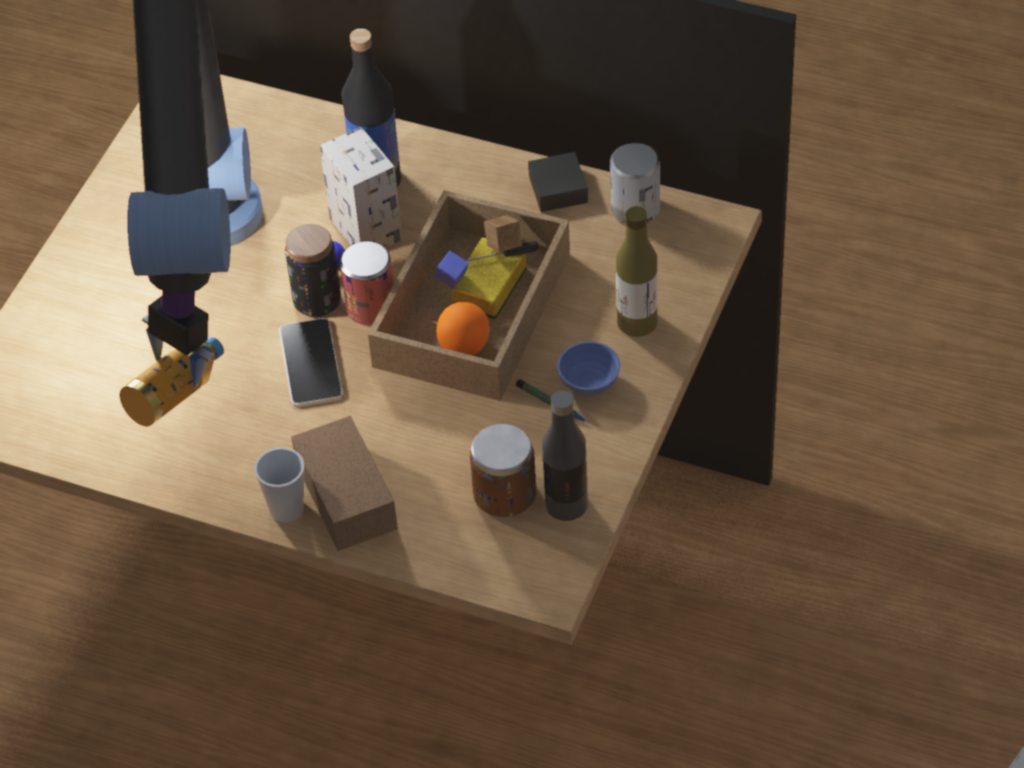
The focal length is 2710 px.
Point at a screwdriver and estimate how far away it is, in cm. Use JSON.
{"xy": [514, 251], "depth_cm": 401.3}
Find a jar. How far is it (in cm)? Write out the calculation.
Location: (312, 270)
Edge pixels: (306, 224), (319, 315)
Size in the image = √((319 − 306)² + (315 − 224)²) = 92 px
Real size ≈ 14.2 cm
Depth = focal length × real size ÷ size in the image = 2710 × 14.2 ÷ 92 = 418.3 cm
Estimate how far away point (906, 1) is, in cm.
555.0
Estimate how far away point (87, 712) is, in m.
4.53
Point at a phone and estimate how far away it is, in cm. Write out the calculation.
Location: (310, 362)
Edge pixels: (285, 366), (336, 358)
Size in the image = √((336 − 285)² + (366 − 358)²) = 52 px
Real size ≈ 7.6 cm
Depth = focal length × real size ÷ size in the image = 2710 × 7.6 ÷ 52 = 396.1 cm
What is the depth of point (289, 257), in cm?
394.0
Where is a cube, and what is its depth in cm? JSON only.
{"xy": [503, 233], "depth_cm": 399.2}
